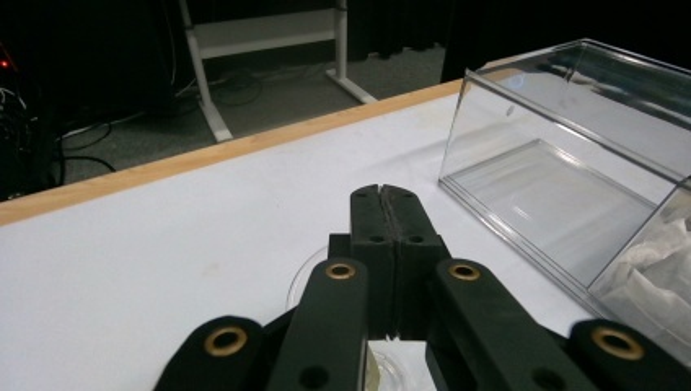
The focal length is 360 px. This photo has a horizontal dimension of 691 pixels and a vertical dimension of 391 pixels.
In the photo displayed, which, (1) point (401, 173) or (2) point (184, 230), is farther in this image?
(1) point (401, 173)

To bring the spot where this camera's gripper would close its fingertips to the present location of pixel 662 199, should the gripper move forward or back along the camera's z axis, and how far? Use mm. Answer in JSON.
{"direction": "forward", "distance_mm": 68}

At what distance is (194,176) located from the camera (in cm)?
34.1

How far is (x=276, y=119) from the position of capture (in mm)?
1667

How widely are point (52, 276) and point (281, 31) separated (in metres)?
1.685

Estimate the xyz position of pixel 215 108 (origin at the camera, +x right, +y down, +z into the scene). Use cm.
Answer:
(-61.0, -41.2, 165.9)

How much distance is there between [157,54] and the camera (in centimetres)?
126.9

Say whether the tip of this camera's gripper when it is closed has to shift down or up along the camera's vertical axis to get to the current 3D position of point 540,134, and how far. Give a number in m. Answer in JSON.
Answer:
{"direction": "up", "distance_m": 0.047}

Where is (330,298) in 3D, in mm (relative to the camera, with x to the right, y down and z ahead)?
(-3, 18, 63)

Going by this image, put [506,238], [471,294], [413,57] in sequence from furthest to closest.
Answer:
[413,57] → [506,238] → [471,294]

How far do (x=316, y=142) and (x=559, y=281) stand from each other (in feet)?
0.845

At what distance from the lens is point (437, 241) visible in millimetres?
80

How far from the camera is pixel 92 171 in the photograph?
138.9cm

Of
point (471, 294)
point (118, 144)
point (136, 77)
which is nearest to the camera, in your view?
point (471, 294)

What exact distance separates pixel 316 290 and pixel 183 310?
0.691 feet

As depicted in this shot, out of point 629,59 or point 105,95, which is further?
point 105,95

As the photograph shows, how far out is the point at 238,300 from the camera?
0.244m

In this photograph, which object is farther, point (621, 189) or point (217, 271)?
point (217, 271)

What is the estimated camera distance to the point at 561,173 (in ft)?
0.738

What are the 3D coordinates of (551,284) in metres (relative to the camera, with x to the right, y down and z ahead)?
(0.151, 0.065, 0.258)

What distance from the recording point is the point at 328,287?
6.6 centimetres

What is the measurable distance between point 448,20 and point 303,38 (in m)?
1.135

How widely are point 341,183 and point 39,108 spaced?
5.571 feet

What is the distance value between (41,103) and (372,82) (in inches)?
60.75

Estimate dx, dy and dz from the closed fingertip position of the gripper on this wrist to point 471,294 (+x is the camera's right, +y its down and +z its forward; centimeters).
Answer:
(1.4, 1.1, -4.9)

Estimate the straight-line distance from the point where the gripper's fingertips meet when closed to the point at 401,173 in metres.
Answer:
0.243

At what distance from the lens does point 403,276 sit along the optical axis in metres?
0.080
